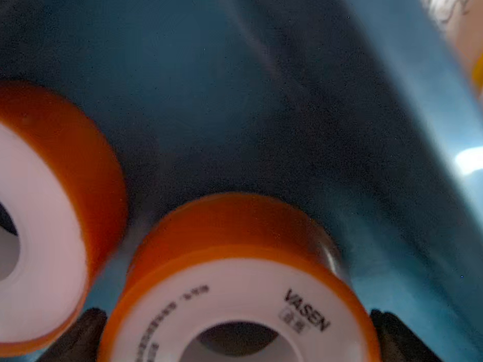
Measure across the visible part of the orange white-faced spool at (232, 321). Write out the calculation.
True size ≈ 5.9 cm
Endpoints: (108, 321), (371, 321)
Size in the image = 371 - 108 = 263 px
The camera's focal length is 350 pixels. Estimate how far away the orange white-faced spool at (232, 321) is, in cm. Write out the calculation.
Depth = focal length × true size / size in the image = 350 × 5.9 / 263 = 7.9 cm
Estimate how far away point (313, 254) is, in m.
0.079
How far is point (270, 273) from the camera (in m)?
0.074
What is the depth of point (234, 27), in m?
0.094
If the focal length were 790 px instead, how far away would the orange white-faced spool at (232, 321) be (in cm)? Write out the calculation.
Depth = focal length × true size / size in the image = 790 × 5.9 / 263 = 17.7 cm
